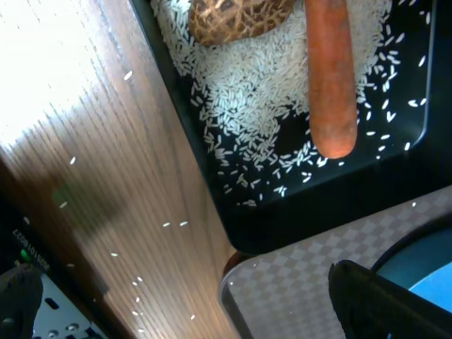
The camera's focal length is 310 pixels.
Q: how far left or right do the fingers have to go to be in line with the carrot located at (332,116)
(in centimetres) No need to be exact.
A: right by 9 centimetres
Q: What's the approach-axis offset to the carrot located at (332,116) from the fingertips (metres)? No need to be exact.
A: about 0.11 metres
